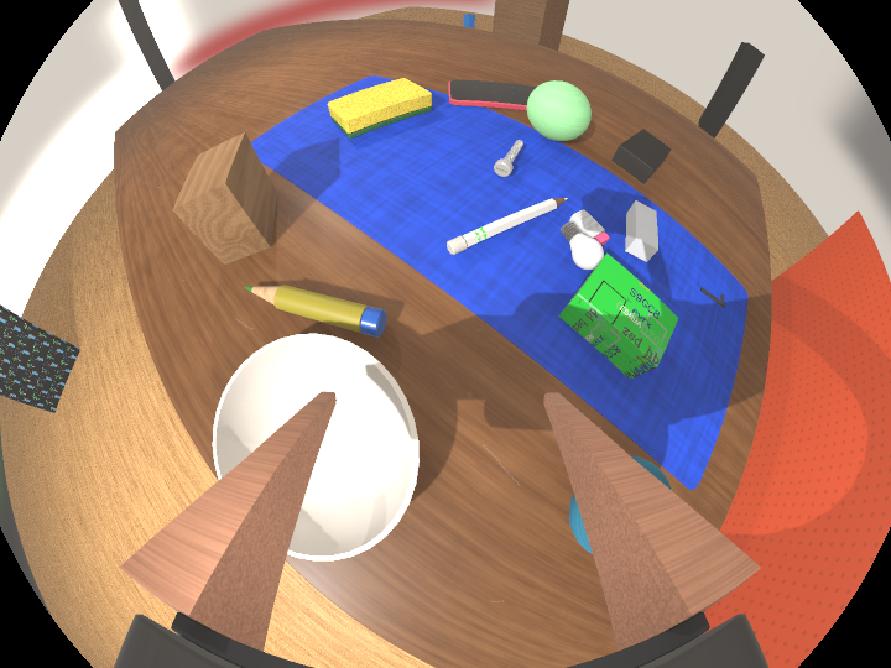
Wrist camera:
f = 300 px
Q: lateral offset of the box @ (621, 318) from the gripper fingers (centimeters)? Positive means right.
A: +10.4
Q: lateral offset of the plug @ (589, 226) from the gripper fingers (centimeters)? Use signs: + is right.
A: +11.4
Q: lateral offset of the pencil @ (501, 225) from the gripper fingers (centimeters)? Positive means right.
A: +4.4
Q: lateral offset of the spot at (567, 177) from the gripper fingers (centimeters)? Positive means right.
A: +11.7
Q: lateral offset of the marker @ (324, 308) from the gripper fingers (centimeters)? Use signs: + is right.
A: -6.9
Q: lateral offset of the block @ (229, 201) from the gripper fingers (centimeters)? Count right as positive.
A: -14.0
